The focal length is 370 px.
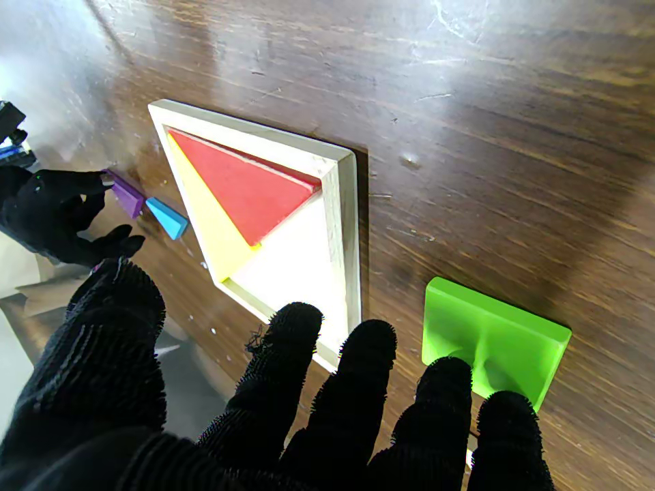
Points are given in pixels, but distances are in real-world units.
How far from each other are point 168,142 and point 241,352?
284mm

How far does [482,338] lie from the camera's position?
0.144 metres

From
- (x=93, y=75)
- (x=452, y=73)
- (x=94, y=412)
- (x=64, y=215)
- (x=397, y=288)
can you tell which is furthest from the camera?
(x=64, y=215)

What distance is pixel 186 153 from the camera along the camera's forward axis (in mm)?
231

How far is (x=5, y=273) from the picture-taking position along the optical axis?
2.669 ft

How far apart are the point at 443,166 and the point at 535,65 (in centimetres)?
3.8

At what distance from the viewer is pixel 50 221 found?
1.147 feet

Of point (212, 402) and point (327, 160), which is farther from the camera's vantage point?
point (212, 402)

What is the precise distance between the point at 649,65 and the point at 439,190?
0.060m

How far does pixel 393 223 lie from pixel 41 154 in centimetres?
82.2

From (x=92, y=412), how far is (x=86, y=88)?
367 millimetres

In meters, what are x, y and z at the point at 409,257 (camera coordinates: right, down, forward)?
(0.034, 0.005, 0.159)

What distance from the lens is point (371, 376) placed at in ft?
0.377

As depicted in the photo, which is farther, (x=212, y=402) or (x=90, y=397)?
(x=212, y=402)

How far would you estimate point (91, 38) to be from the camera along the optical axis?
26.3 centimetres

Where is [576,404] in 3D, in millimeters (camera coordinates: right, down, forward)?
(91, 58, 139)

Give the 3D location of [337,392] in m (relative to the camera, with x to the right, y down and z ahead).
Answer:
(0.003, 0.044, 0.109)

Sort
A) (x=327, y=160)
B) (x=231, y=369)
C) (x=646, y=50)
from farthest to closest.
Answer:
(x=231, y=369), (x=327, y=160), (x=646, y=50)

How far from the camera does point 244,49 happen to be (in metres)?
0.162

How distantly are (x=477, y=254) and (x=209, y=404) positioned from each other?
21.03 inches

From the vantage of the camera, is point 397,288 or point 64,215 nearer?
point 397,288

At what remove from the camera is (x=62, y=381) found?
2.26 inches

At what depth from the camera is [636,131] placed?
0.291ft
